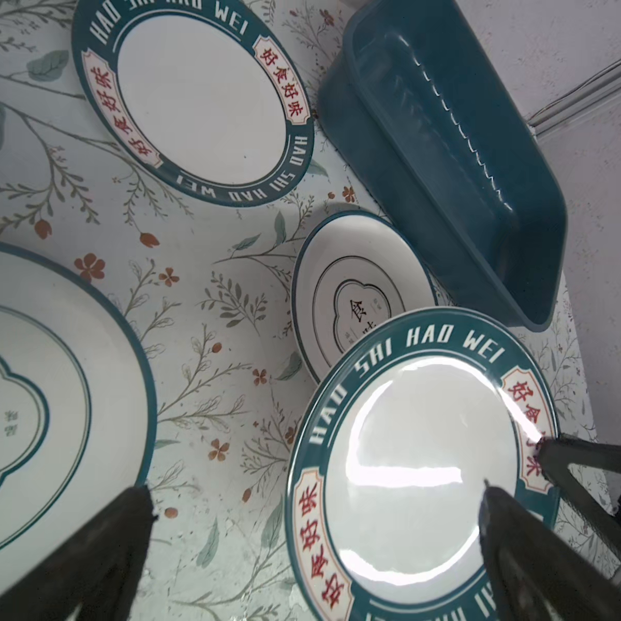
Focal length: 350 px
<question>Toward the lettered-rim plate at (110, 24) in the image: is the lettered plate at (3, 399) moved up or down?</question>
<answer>up</answer>
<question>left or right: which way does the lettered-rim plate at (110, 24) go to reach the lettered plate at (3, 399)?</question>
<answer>left</answer>
